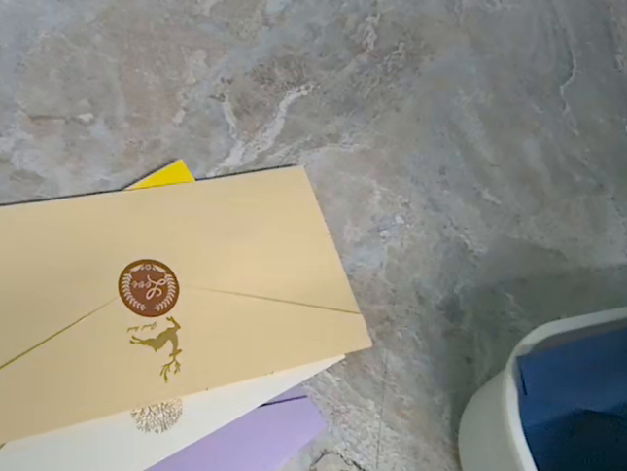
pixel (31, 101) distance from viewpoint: 0.353m
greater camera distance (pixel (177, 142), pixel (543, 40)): pixel (543, 40)
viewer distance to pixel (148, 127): 0.373m
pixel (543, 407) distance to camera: 0.305m
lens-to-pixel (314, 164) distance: 0.404m
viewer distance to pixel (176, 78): 0.397m
